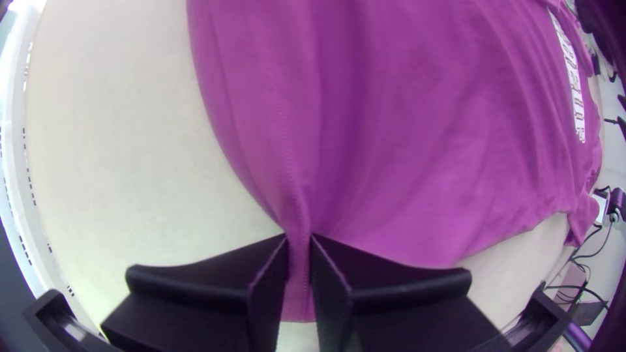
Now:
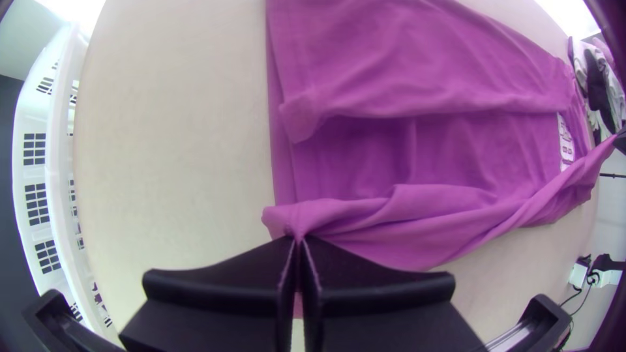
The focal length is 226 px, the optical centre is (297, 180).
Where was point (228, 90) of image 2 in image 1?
out of view
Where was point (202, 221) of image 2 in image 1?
[112, 99]
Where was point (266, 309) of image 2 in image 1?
on the gripper
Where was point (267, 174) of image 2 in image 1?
[179, 17]
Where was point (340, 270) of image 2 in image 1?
on the gripper
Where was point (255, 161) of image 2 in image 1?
[167, 10]
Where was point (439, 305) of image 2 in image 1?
on the gripper
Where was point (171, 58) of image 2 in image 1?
out of view
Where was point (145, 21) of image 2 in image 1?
out of view
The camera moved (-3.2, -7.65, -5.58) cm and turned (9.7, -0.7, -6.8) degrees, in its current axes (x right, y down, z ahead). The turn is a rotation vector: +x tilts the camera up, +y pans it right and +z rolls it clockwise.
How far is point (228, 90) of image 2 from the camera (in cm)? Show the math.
Same point in image 1: out of view, so can't triangulate
Depth ≈ 15.4 cm
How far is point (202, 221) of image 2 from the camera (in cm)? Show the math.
Same point in image 1: (112, 99)
Lens distortion: too large to triangulate
Depth ≈ 16.0 cm
